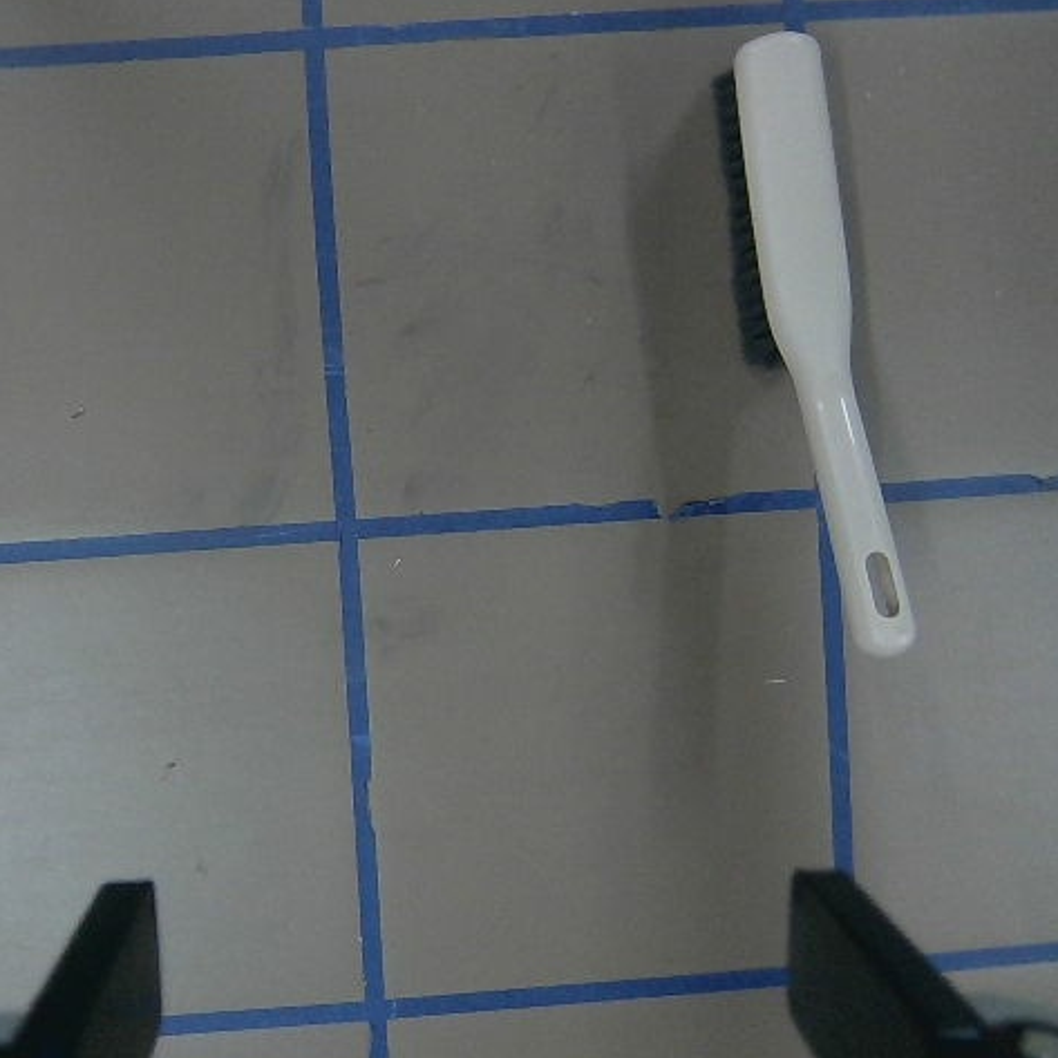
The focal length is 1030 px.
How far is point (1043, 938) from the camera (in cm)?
52.4
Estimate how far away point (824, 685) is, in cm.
51.7
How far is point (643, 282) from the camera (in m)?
0.509
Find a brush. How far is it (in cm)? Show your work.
Position in the image: (777, 148)
Opposite edges: (755, 41), (854, 641)
Size in the image = √((854 − 755)² + (641 − 41)²) = 608 px
True size ≈ 26.8 cm
Depth = focal length × true size ÷ size in the image = 1030 × 26.8 ÷ 608 = 45.4 cm
